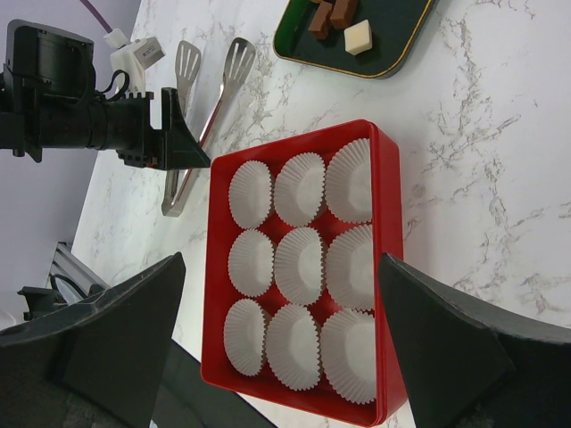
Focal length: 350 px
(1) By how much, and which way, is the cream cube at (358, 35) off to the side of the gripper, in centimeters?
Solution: right: 8.2 centimeters
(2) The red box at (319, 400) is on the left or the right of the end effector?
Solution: right
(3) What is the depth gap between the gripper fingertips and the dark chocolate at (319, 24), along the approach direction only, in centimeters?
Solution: approx. 33.9 centimeters
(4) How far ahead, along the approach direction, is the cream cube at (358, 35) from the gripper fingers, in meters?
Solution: approx. 0.297 meters
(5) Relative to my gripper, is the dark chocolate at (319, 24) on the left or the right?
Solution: right
